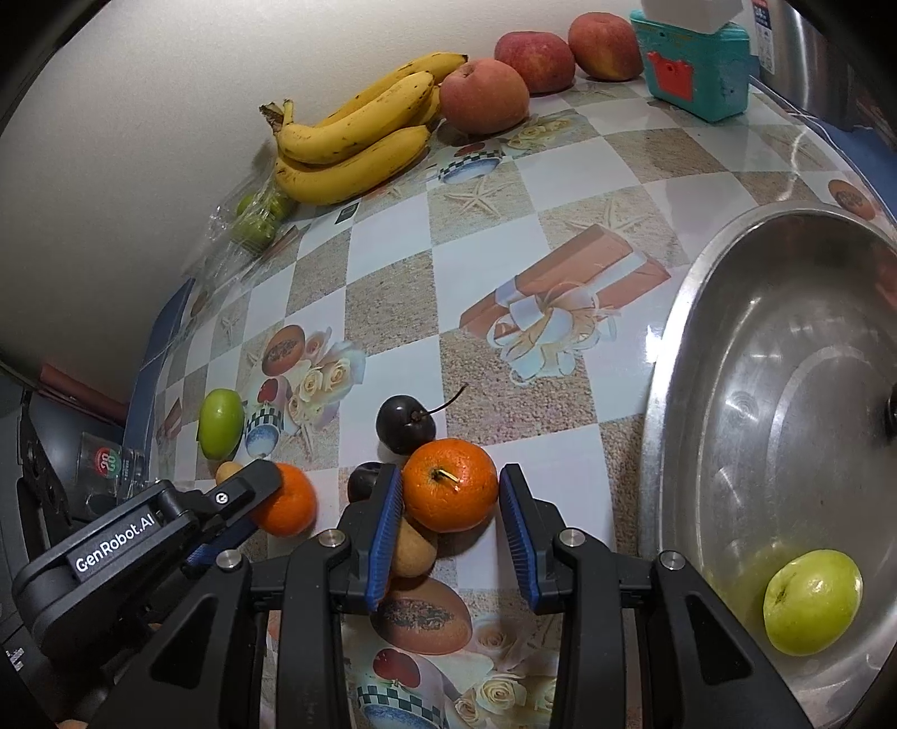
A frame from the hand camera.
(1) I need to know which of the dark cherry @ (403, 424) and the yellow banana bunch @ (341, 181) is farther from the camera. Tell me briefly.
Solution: I think the yellow banana bunch.
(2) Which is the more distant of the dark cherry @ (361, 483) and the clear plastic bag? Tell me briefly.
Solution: Looks like the clear plastic bag.
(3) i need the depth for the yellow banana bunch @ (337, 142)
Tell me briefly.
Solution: It's about 22 cm away.
